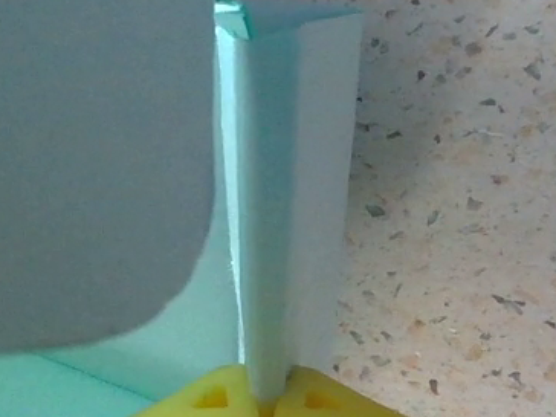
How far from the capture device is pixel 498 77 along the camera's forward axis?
4.90 inches

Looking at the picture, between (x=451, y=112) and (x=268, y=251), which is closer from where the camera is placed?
(x=268, y=251)

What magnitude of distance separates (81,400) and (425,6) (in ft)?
0.436

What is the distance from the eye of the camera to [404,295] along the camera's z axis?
0.454ft

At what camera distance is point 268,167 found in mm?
79

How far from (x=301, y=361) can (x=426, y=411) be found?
0.054m

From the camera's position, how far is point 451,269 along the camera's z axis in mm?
134

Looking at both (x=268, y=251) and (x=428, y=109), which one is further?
(x=428, y=109)

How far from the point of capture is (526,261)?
12.9 centimetres

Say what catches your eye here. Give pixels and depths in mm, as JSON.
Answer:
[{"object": "base panel", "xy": [0, 413], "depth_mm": 162}]

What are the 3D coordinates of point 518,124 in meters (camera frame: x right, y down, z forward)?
(0.050, -0.018, 0.125)

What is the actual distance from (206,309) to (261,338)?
0.061m

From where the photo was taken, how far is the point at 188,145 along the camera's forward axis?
13.8 cm

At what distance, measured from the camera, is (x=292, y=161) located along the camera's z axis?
8.5 centimetres

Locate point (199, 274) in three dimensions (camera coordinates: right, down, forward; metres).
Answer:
(-0.019, 0.015, 0.142)

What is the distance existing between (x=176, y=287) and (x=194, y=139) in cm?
3.6

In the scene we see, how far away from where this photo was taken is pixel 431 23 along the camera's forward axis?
0.127 metres
